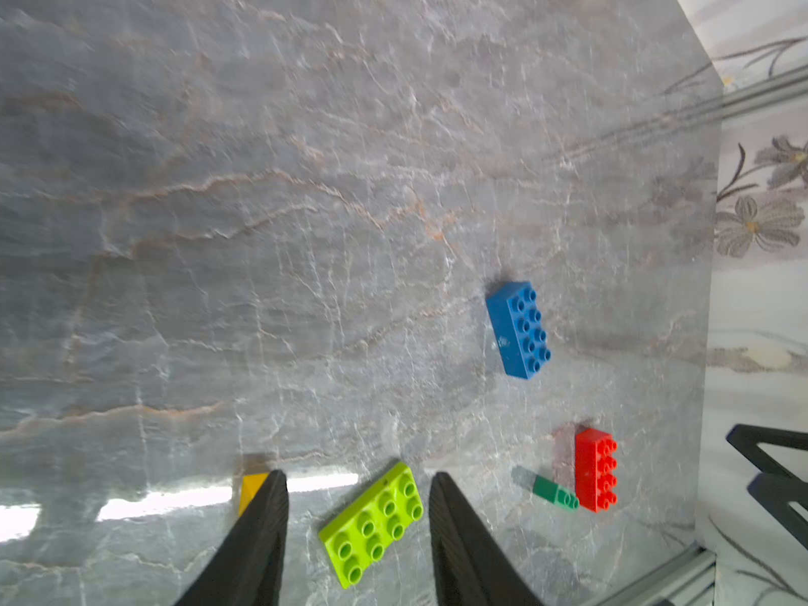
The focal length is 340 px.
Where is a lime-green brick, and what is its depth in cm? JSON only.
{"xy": [372, 522], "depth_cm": 19.2}
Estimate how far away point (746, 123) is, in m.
0.615
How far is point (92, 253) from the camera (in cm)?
13.7
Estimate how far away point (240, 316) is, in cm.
16.7
